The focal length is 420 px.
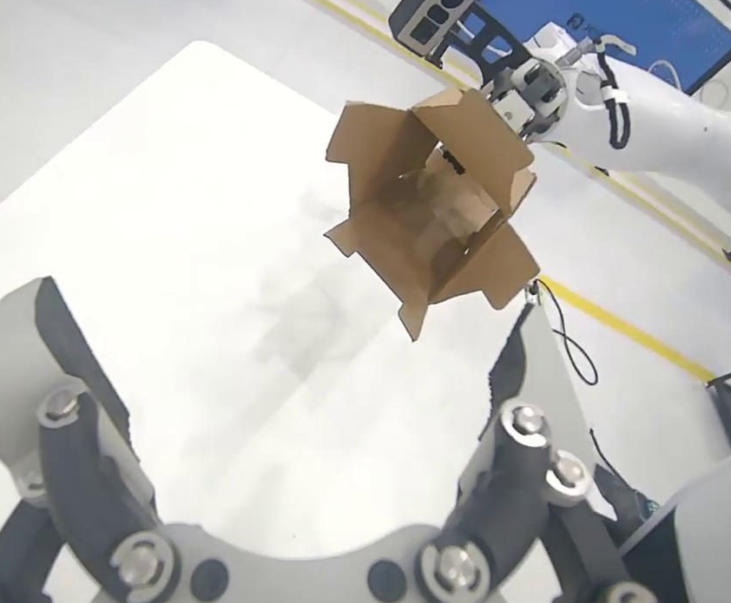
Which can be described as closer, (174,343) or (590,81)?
(174,343)

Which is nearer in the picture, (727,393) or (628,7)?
(727,393)

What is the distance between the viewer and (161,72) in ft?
1.57

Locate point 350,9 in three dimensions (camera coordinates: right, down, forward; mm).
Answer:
(-88, -1921, 2638)

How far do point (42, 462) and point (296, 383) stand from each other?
303mm

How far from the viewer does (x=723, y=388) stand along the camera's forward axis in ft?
7.21

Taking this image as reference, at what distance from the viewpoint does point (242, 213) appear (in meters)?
0.43

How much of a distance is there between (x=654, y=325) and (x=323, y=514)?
8.035ft

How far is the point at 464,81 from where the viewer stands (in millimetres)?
2917

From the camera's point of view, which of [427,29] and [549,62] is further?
[549,62]

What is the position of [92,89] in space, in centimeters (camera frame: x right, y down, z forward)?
(-89.0, -69.9, 121.1)

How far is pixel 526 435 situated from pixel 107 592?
73 mm

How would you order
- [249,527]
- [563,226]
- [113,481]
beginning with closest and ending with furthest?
[113,481] < [249,527] < [563,226]

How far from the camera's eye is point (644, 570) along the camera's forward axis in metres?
0.72

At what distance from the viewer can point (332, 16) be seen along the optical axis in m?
2.51

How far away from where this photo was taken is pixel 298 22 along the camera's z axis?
2236mm

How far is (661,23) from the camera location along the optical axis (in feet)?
8.28

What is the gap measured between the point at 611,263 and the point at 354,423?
2471 mm

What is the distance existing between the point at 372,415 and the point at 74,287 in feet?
0.90

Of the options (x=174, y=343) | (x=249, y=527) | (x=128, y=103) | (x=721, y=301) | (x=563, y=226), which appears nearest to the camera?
(x=249, y=527)

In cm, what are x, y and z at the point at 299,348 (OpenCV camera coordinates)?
(-6.0, 4.3, 38.1)

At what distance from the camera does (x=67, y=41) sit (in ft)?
4.15

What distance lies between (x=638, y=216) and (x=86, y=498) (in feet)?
11.82
